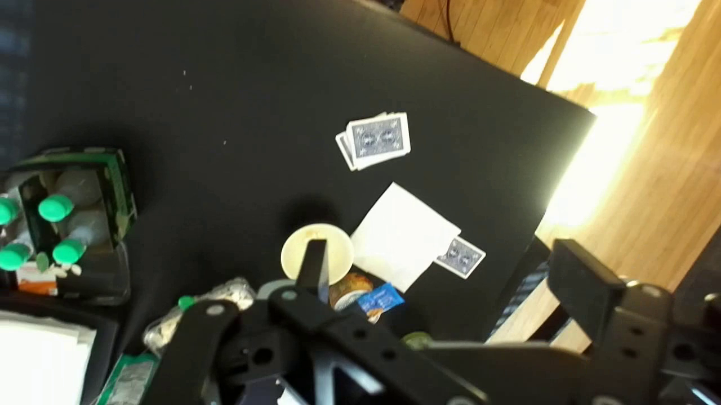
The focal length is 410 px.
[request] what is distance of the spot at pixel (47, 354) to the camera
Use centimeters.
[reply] Approximately 58.6 cm.
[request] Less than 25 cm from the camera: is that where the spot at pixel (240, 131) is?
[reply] No.
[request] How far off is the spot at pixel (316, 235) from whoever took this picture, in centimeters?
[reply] Approximately 67.5 cm.
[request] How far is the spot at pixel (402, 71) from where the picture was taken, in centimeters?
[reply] Approximately 62.3 cm.
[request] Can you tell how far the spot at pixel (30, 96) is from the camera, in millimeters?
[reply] Approximately 546 mm.
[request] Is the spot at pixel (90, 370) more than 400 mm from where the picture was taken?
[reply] Yes.
